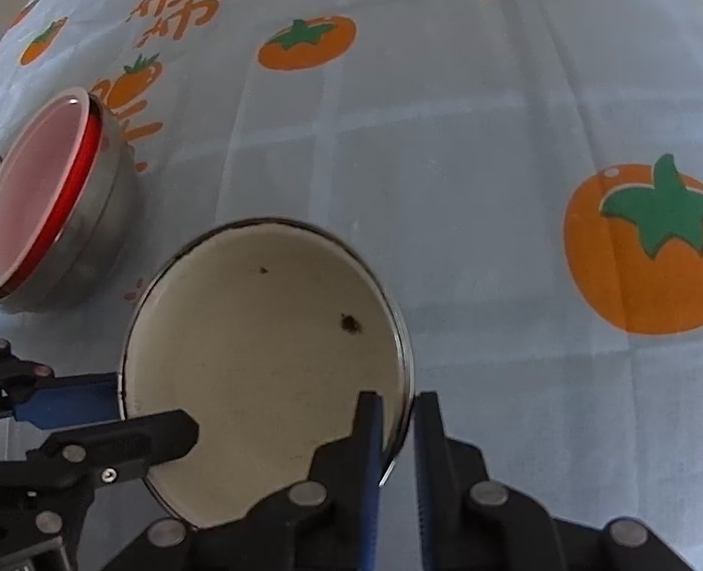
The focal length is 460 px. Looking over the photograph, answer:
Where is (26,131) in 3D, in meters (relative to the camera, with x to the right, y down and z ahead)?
(-0.204, -0.095, 0.217)

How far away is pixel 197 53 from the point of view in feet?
0.936

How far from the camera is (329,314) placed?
151 millimetres

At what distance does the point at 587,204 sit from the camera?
0.169 meters

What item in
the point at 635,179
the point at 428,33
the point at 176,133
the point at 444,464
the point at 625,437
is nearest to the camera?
the point at 444,464

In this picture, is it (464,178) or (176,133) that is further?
(176,133)

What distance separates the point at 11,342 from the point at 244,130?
0.707 ft

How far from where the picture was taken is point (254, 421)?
156mm

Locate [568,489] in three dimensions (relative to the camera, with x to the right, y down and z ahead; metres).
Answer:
(0.076, 0.073, 0.137)

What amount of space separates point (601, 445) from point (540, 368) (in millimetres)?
37

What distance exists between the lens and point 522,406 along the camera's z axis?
15.2 cm

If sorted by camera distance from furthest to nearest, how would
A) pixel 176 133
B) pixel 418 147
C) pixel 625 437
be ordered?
pixel 176 133, pixel 418 147, pixel 625 437

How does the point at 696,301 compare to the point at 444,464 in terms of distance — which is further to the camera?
the point at 696,301

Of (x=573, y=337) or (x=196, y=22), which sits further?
(x=196, y=22)

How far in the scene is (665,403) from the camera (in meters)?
0.135

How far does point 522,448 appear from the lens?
14.7cm

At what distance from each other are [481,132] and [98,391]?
0.634 feet

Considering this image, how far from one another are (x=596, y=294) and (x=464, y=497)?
114mm

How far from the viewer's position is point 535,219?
0.571 ft

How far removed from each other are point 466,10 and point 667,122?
134 millimetres

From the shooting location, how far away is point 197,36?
0.967 ft

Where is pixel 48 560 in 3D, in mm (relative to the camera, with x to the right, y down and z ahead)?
(-73, 63, 73)

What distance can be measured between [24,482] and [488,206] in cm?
19.1
